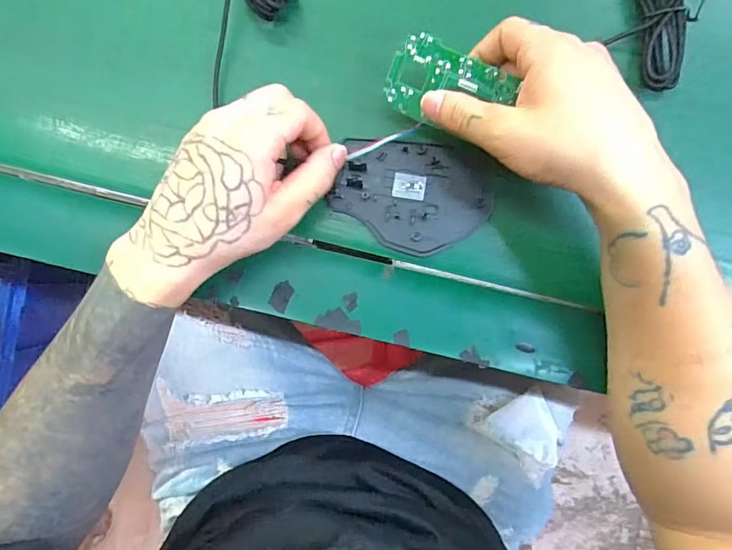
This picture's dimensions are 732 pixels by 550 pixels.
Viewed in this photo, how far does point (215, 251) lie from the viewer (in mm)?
253

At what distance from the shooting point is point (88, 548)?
3.461 ft

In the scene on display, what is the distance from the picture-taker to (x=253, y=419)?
0.461 meters

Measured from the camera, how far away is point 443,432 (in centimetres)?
47.8

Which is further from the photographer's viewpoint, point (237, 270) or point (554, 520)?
point (554, 520)

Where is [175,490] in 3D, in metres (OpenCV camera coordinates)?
(-0.185, 0.209, 0.456)

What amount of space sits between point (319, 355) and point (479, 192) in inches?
11.82

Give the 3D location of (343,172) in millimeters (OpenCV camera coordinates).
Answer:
(-15, -69, 316)

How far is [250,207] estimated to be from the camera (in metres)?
0.251

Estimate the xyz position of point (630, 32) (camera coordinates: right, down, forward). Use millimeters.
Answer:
(182, -167, 323)

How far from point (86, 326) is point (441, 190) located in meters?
0.228

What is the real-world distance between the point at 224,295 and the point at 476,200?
0.592ft

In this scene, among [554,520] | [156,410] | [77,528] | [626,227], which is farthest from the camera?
[554,520]

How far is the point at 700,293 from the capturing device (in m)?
0.240

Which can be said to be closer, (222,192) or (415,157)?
(222,192)

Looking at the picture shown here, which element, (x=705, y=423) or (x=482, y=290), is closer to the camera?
(x=705, y=423)

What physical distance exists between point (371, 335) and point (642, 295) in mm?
158

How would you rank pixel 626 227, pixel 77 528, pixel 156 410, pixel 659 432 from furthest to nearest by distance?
pixel 156 410, pixel 77 528, pixel 659 432, pixel 626 227

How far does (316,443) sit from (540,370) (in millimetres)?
233

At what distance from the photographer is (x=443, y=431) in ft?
1.571

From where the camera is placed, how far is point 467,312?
31.3cm

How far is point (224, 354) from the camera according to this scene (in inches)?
19.20

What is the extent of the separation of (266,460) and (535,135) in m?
0.361
